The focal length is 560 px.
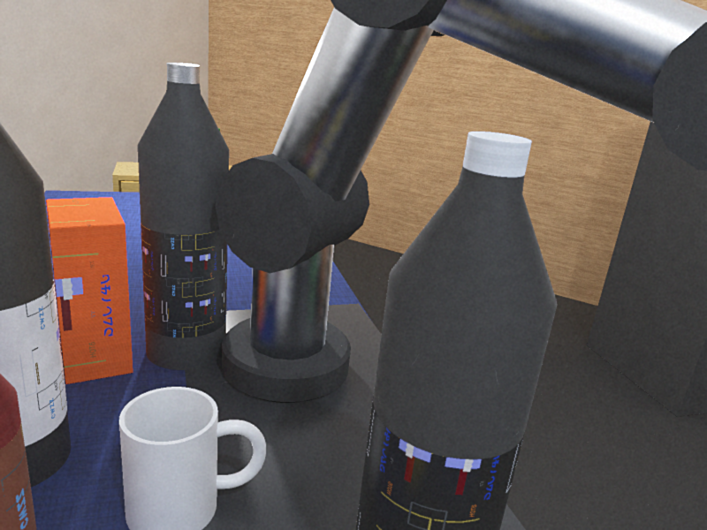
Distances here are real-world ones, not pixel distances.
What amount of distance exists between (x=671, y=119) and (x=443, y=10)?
18.2 centimetres

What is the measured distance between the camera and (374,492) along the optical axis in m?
0.33

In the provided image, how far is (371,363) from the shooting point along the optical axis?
26.04 inches

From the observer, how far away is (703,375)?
202.8cm

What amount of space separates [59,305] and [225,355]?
0.17 m

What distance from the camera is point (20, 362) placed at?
15.90 inches

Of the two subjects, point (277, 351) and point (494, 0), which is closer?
point (494, 0)

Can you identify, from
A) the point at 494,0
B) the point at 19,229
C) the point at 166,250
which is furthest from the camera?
the point at 166,250

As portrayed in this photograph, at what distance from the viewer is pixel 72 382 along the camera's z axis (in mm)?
569

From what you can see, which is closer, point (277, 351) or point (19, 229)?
point (19, 229)

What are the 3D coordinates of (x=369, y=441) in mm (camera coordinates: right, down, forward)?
(10, 103, 329)

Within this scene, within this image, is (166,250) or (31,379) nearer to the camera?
(31,379)

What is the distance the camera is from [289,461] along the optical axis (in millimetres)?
496

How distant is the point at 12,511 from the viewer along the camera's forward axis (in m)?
0.34

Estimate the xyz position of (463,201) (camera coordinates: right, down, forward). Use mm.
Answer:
(53, -30, 272)

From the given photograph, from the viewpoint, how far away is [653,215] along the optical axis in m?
2.17

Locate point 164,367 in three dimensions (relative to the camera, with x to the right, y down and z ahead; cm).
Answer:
(-20.4, 11.1, 61.0)

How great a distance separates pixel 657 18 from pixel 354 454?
0.42 m

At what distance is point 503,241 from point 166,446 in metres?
0.26

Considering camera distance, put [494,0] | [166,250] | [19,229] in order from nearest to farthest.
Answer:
[19,229]
[494,0]
[166,250]

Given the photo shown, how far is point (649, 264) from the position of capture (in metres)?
2.19

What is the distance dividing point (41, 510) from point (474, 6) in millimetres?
492

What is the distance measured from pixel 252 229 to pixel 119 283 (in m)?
0.15
